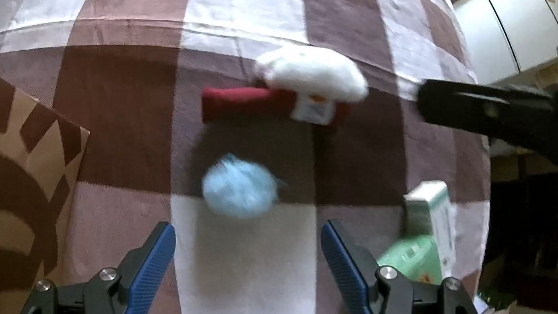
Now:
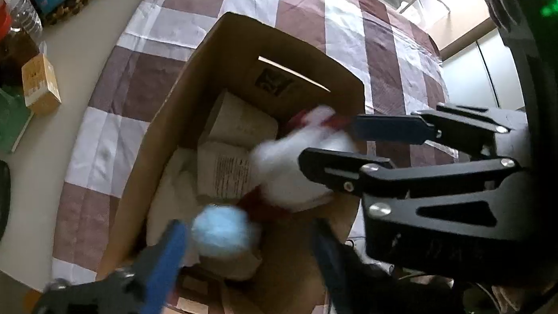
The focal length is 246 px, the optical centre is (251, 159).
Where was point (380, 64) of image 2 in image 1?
out of view
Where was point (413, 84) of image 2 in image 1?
[400, 6]
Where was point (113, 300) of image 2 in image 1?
on the gripper
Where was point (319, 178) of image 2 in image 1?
moved
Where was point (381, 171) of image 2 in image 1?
moved
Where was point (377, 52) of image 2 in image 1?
out of view
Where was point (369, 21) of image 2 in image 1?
out of view
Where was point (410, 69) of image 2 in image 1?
out of view
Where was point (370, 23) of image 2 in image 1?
out of view
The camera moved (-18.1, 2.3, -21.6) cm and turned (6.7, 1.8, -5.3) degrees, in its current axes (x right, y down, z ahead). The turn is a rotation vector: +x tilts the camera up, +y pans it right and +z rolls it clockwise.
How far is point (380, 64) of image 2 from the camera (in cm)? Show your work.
Match in image 1: out of view, so can't triangulate
Estimated depth ≈ 45.6 cm
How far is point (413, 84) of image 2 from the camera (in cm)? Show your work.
Match in image 1: (400, 6)
Lens distortion: too large to triangulate
Estimated depth ≈ 47.8 cm
